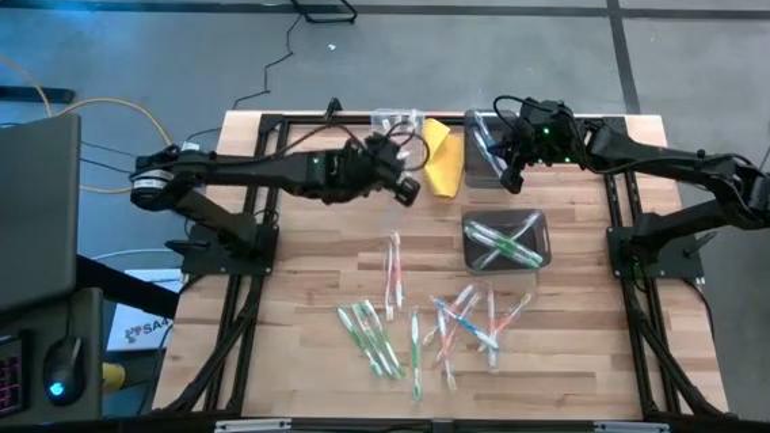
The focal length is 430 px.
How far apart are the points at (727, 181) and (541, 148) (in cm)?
30.6
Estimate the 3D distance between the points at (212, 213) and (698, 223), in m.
0.902
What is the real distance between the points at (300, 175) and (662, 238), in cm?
71.9
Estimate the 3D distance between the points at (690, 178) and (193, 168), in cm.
78.2
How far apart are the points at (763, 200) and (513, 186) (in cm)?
40.4
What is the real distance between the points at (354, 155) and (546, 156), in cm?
37.9
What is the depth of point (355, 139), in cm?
86.8
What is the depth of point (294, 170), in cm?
70.1
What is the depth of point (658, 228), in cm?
87.7
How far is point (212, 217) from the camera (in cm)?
81.2
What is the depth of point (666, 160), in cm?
70.9
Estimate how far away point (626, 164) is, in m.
0.749
